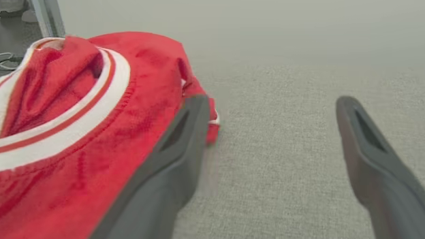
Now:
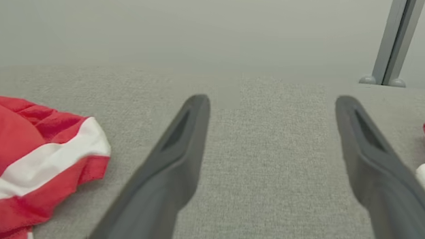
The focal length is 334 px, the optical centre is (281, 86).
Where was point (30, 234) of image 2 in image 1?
hidden
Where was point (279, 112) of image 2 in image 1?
[363, 92]
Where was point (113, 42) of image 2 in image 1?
[204, 38]
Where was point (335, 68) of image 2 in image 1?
[413, 59]
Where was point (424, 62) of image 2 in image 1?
out of view
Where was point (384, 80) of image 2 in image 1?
out of view
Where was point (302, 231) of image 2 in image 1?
hidden
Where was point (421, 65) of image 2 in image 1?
out of view
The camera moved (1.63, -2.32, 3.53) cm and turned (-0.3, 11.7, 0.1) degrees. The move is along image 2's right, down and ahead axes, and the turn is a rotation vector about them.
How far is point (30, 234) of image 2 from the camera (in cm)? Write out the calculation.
In image 1: hidden, so can't triangulate
Estimated depth ≈ 20.0 cm
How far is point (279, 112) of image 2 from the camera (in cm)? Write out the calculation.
In image 1: (363, 92)
Lens distortion: small
With the camera's turn undone = (363, 92) rotated by (0.3, -11.7, -0.1) degrees = (293, 90)
Parallax in y = 90 − 112 = -22 px
Pixels from centre = 90 − 86 = 4 px
Depth = (focal length × move down − pixels from centre × move ahead) ÷ parallax = (334 × (-2.32) − 4 × 3.53) ÷ (-22) = (-774.88 − 14.12) ÷ (-22) = -789 ÷ (-22) = 35.9 cm
